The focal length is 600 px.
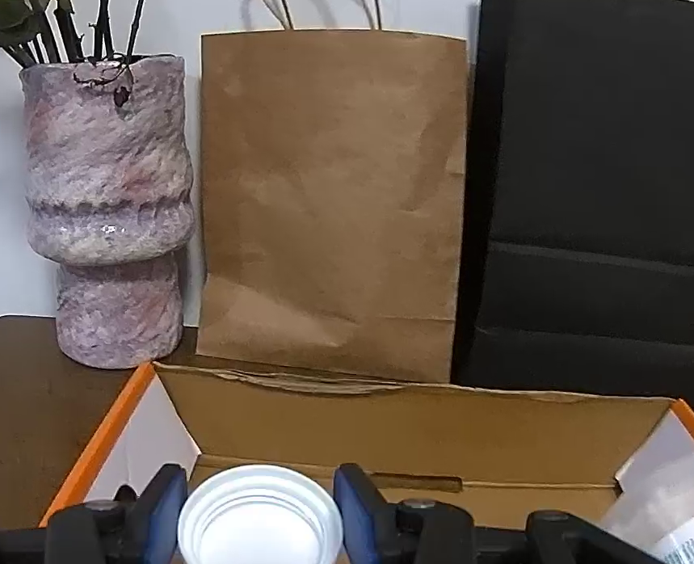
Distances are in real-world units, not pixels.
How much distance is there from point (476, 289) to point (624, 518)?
296 millimetres

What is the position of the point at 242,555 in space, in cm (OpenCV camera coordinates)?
(-2.2, 6.2, 12.5)

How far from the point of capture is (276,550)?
0.127m

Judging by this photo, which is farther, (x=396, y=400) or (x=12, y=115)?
(x=12, y=115)

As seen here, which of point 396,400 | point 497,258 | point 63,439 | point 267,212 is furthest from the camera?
point 267,212

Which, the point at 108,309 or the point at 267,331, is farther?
the point at 267,331

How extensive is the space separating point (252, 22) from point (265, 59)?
0.059 meters

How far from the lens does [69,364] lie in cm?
45.6

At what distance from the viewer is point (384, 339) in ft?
1.551

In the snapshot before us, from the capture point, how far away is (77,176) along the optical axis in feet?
1.262

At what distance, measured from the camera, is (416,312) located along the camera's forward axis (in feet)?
1.543

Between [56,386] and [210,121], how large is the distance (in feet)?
0.800

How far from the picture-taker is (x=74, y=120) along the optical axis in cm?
37.2

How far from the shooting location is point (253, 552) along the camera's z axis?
0.126 meters

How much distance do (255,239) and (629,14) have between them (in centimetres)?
33.8

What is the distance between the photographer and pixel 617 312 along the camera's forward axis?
1.419 feet

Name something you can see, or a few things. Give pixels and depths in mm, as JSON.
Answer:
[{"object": "brown paper bag", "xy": [331, 195], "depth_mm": 454}, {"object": "open cardboard box", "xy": [420, 430], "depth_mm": 348}, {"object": "white jar lid", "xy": [260, 551], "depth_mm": 127}, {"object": "black paper bag", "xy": [630, 179], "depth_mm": 402}]

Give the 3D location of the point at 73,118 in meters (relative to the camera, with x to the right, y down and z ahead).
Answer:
(-0.182, -0.115, 0.371)
